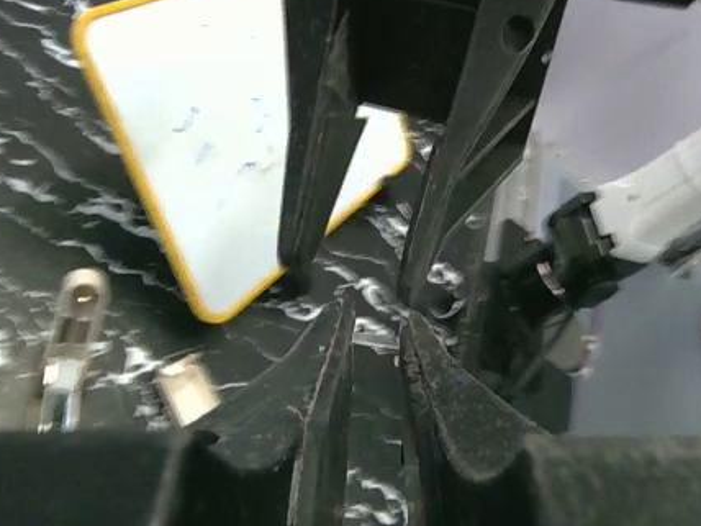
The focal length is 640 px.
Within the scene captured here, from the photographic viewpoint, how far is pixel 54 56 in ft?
1.67

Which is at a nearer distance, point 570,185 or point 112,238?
point 112,238

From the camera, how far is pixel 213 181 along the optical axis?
436 millimetres

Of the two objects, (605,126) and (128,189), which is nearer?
(128,189)

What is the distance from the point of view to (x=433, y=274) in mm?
616

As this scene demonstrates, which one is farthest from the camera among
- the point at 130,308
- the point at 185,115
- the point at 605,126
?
the point at 605,126

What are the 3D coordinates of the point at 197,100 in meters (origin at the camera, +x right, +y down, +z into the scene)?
(-0.100, -0.106, 0.423)

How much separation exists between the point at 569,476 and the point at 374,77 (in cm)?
20.2

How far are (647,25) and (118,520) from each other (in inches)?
31.78

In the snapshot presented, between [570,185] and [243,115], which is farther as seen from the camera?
[570,185]

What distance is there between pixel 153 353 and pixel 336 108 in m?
0.30

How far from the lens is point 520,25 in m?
0.17

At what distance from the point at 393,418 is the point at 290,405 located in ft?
1.44

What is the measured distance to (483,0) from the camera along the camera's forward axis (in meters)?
0.16

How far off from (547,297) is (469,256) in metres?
0.09

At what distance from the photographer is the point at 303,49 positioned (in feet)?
0.58

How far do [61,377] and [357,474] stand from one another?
0.21m

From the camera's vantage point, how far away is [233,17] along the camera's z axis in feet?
1.46

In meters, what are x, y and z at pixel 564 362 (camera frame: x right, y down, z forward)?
(0.220, 0.102, 0.653)

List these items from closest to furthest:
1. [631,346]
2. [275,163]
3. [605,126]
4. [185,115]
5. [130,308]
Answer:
[185,115] < [130,308] < [275,163] < [631,346] < [605,126]

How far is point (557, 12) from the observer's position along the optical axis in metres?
0.18

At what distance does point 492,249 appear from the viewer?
26.49 inches

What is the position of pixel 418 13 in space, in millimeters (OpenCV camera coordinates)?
(21, -77, 195)
